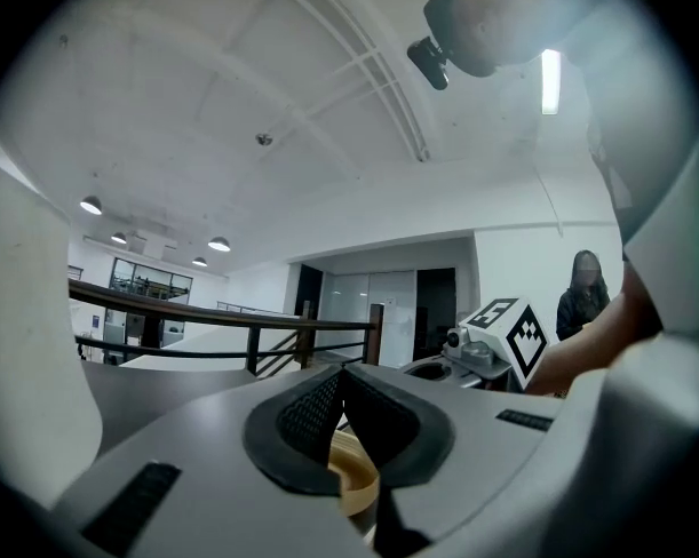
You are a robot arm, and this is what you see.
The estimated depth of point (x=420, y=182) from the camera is 222 centimetres.
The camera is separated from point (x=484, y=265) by 164 centimetres.
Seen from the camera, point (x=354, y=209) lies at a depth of 277 centimetres.
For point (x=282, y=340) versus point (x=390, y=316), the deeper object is point (x=390, y=316).
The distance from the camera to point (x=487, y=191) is 169 centimetres.
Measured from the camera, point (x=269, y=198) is 368 centimetres away.
